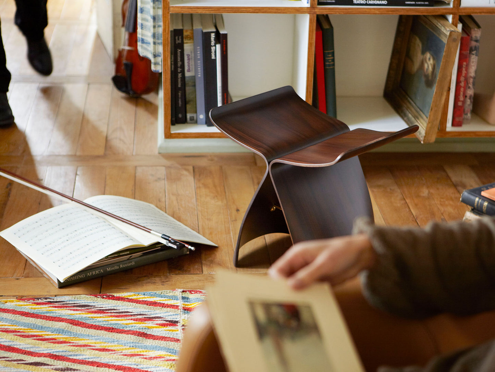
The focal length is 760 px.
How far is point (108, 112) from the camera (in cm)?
218.8
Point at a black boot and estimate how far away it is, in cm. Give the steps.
Pixel: (39, 56)
Edge pixels: (33, 41), (47, 75)
Size in pixels = sqrt((47 - 33)^2 + (75 - 41)^2) = 37 px
Physical size ≈ 11.4 cm
Depth = focal length * physical size / size in pixels = 760 * 11.4 / 37 = 234.2 cm
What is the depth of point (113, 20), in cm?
240.7
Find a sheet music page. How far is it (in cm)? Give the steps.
Pixel: (145, 216)
Edge pixels: (88, 197), (215, 244)
Size in pixels = sqrt((215 - 88)^2 + (244 - 197)^2) = 135 px
Physical size ≈ 29.5 cm
Depth = focal length * physical size / size in pixels = 760 * 29.5 / 135 = 166.1 cm
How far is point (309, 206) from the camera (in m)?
1.465
